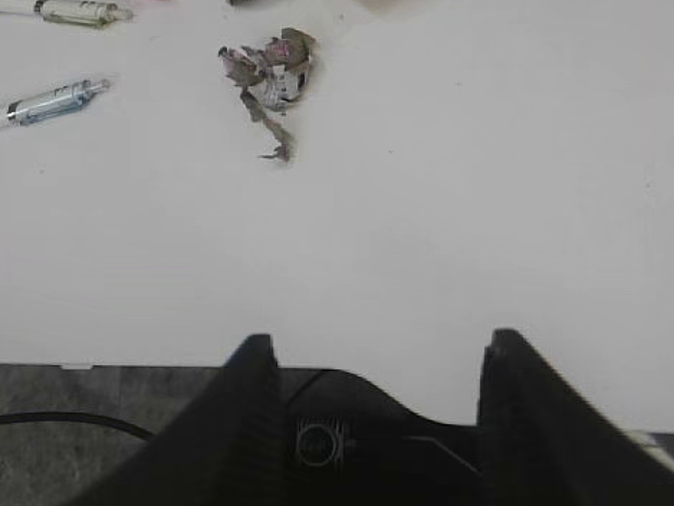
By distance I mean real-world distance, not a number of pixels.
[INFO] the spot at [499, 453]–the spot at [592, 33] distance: 297 mm.
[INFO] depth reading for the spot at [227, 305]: 378 mm.
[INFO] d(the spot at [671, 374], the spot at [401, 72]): 198 mm.
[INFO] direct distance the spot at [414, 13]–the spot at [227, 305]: 186 mm.
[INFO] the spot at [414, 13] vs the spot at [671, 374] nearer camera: The spot at [671, 374].
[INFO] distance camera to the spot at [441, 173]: 356 mm.
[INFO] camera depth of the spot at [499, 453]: 105 mm.
